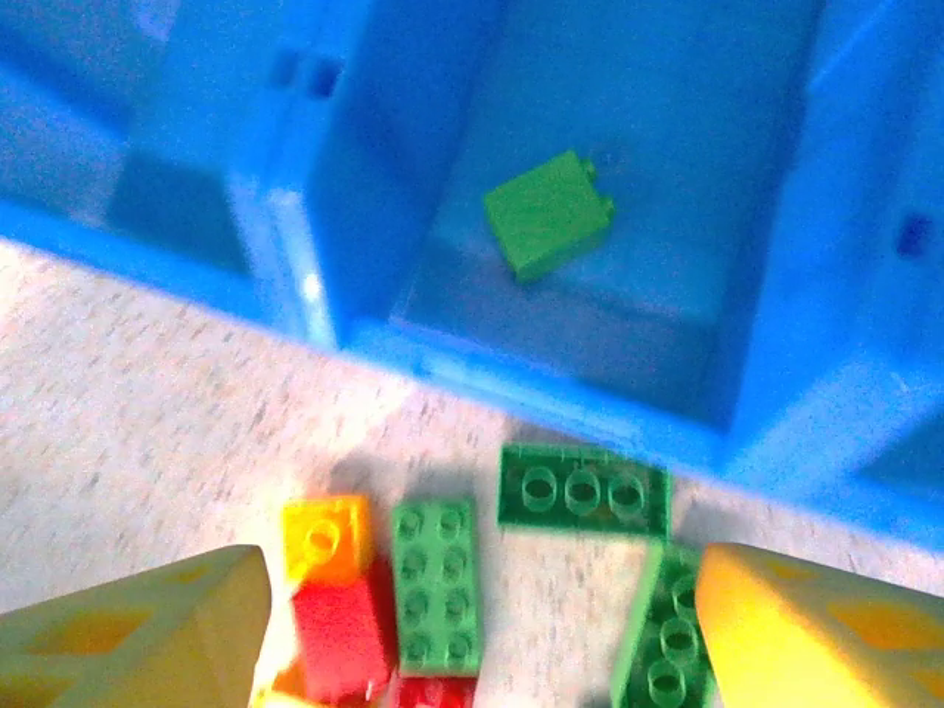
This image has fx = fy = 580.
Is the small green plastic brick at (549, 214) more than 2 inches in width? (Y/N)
N
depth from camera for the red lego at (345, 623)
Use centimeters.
21.4 centimeters
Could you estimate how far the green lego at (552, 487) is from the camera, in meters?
0.220 meters
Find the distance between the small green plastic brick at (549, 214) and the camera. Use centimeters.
21.4 centimeters
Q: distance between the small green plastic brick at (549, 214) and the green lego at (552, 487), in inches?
4.0 inches
